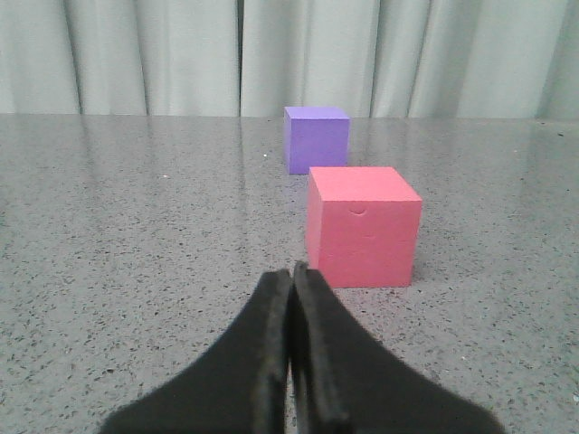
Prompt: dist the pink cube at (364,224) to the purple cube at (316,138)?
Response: approx. 8.1 inches

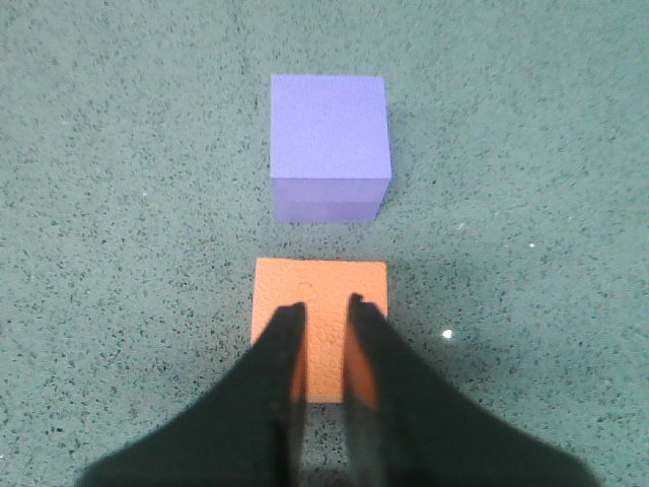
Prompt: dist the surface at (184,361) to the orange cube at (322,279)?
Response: approx. 3.9 inches

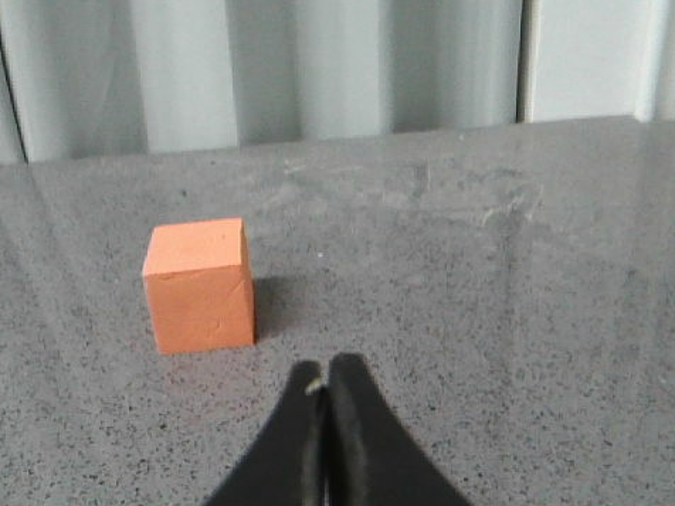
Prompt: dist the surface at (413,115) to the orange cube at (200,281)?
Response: approx. 16.0 inches

